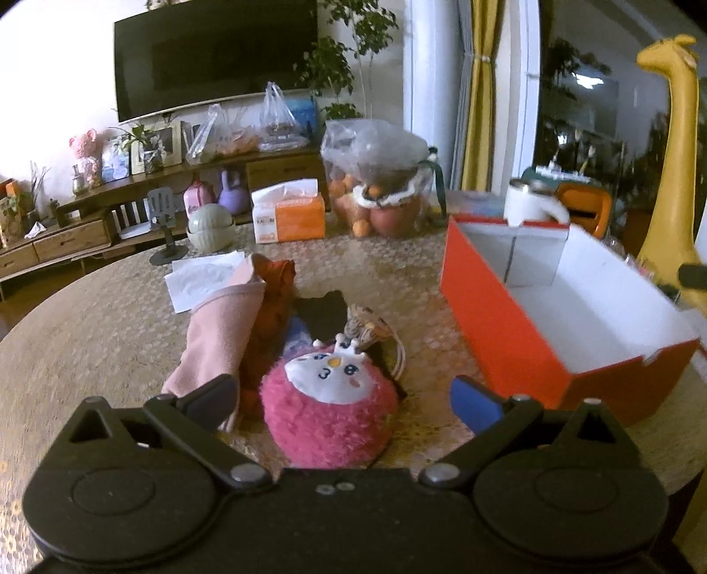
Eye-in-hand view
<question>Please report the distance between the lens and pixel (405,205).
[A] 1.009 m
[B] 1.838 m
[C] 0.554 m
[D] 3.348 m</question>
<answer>C</answer>
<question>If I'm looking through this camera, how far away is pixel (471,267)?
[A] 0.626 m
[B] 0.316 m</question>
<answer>B</answer>
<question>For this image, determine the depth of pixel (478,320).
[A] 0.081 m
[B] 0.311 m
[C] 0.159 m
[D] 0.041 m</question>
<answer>B</answer>
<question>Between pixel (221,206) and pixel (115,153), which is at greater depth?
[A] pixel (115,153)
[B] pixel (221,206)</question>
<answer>A</answer>
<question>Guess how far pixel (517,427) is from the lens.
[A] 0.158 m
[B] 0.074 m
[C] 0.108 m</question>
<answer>B</answer>
